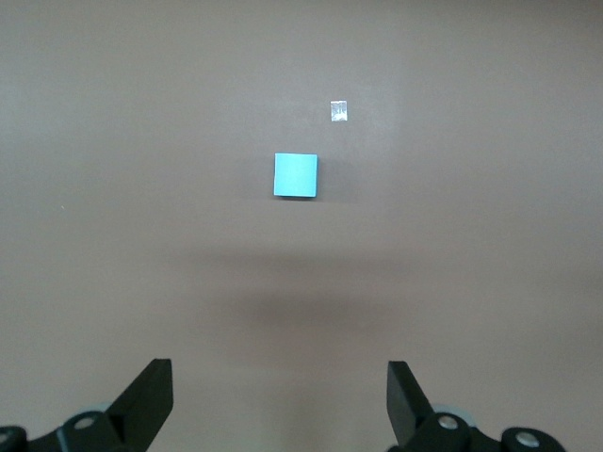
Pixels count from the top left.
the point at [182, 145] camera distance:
584 millimeters
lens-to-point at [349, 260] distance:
603 millimeters
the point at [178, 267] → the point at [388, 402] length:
526 millimeters
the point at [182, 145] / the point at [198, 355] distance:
361 millimeters
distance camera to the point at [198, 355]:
639 millimeters
